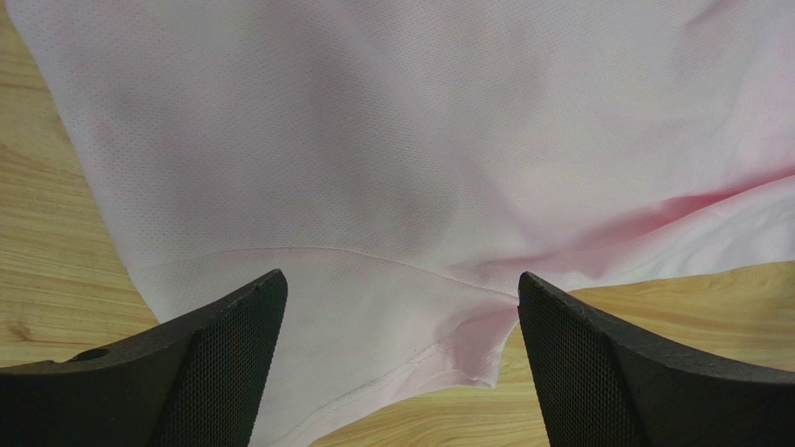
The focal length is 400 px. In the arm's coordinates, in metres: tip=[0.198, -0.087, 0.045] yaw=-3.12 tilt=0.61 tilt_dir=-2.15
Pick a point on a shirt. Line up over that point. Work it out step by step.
Shirt: at (374, 139)
Going straight down, the gripper lands at: (368, 237)
Offset right in the picture ≈ 0.003 m
Offset up in the picture ≈ 0.045 m
Picture right, in the arm's axes = (cos(yaw), sin(yaw)) = (cos(-3.12), sin(-3.12)) = (-1.000, -0.022)
Picture up, in the arm's axes = (-sin(yaw), cos(yaw)) = (0.022, -1.000)
Move = offset right × picture right + offset up × picture up = 0.003 × (-1.000, -0.022) + 0.045 × (0.022, -1.000) = (-0.002, -0.045) m
New position = tip + move = (0.198, -0.087) + (-0.002, -0.045) = (0.196, -0.132) m
Length of the move = √((-0.002)² + (-0.045)²) = 0.045 m
Lined up before the move (within 0.02 m)? 0.045 ≥ 0.02, so no
